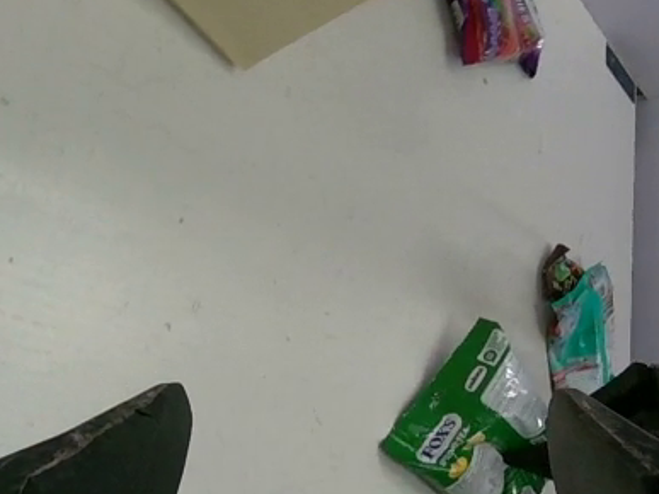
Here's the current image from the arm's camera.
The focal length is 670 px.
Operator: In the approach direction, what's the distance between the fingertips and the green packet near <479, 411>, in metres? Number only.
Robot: 0.180
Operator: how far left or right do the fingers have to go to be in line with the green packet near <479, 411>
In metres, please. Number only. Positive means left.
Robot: -0.070
